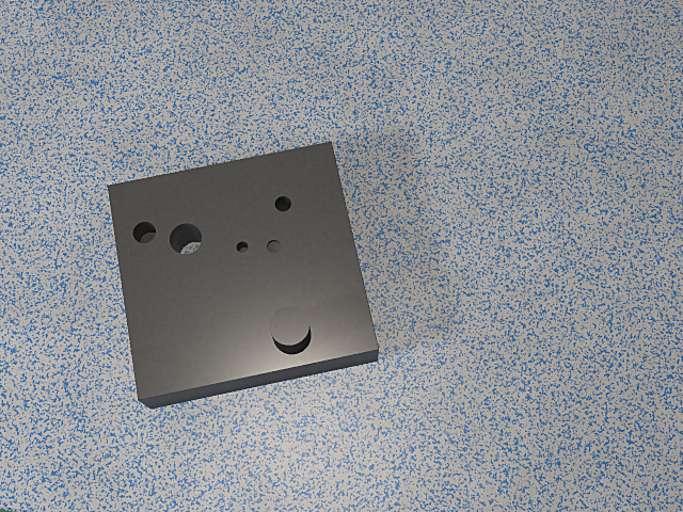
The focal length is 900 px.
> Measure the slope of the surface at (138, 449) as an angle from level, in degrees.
approximately 0°
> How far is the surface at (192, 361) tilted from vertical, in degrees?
approximately 90°
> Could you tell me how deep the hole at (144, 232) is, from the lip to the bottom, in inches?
approximately 1 in
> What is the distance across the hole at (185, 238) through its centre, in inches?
approximately 1 in
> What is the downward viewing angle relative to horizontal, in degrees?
approximately 72°
